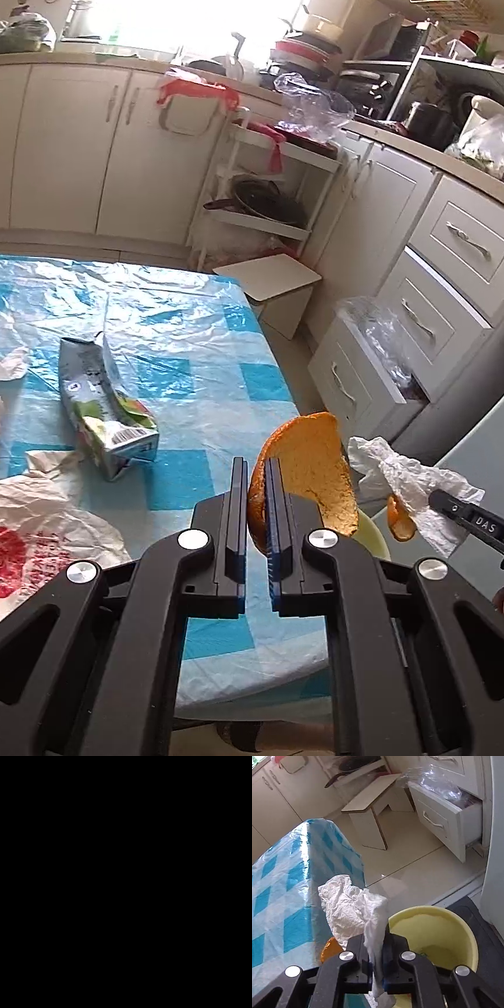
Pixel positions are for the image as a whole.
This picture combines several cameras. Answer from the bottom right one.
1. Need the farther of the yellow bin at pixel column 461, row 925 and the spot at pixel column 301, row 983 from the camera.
the yellow bin at pixel column 461, row 925
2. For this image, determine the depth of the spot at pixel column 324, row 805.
Roughly 118.7 centimetres.
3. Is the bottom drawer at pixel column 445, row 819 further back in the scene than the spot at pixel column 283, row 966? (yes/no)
yes
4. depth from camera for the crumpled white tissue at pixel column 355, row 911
About 10.7 centimetres from the camera.
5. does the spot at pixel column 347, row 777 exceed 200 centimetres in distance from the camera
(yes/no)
no
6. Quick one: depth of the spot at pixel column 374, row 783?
83.0 centimetres from the camera.
